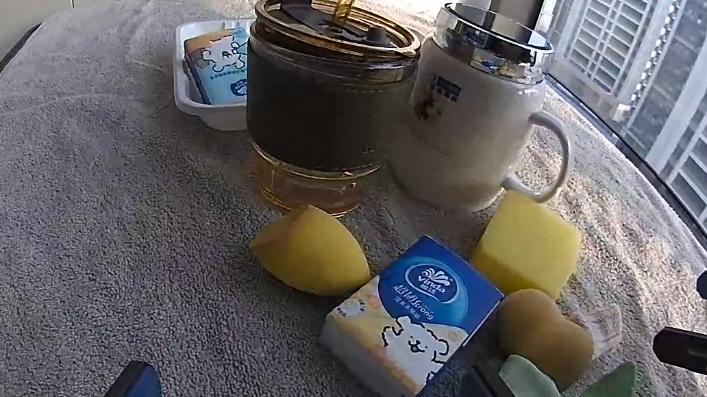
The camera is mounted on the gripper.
[request] Which horizontal direction does the tissue pack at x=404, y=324 take toward the white tray at x=229, y=118 in this image, right or left?
[reply] left
[request] Is the tissue pack narrow enough for gripper fingers that max out at 2 cm? Reply YES or NO.
[reply] NO
[request] The teardrop-shaped yellow sponge doesn't move. Which direction in the frame, up or down, does the tissue pack have to travel to reach it?
[reply] up
[request] Compared to the white tray at x=229, y=118, which way vertically is the tissue pack in the image, down or up?
[reply] down
[request] Does the tissue pack lie farther from the camera than the white tray at x=229, y=118, or closer to it?
[reply] closer
